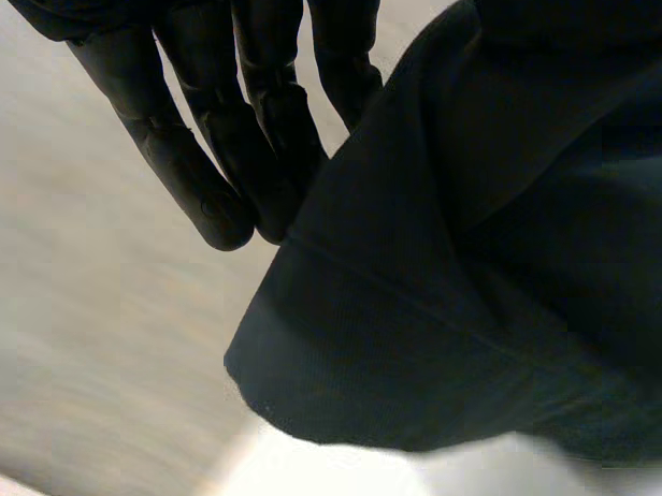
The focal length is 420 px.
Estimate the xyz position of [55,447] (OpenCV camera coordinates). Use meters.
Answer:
(-0.318, 0.230, 0.478)

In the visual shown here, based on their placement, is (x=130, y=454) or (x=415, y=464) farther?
(x=130, y=454)

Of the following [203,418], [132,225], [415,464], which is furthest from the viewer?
[203,418]

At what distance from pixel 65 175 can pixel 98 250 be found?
83 millimetres

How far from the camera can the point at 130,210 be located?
1.459 ft

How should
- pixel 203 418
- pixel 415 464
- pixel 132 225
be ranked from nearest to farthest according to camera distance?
1. pixel 415 464
2. pixel 132 225
3. pixel 203 418

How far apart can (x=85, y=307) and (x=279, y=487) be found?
0.297 metres

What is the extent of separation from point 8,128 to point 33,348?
0.225 m

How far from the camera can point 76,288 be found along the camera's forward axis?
1.446ft

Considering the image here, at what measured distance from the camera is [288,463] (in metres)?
0.499

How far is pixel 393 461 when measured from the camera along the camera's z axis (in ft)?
1.254

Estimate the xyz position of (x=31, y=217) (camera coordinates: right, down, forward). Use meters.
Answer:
(-0.286, -0.029, 0.397)

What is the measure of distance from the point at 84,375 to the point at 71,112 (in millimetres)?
286

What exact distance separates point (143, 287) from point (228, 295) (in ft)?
0.331

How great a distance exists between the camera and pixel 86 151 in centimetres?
40.7

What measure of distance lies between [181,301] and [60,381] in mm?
154

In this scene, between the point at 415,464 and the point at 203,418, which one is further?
the point at 203,418

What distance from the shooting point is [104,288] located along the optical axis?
0.455 meters

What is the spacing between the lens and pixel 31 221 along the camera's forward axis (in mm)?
399

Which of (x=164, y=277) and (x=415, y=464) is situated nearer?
(x=415, y=464)

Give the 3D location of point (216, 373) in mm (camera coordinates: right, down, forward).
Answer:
(-150, 165, 551)

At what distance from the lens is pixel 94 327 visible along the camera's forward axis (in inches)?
18.14

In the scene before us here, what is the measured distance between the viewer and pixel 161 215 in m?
0.464
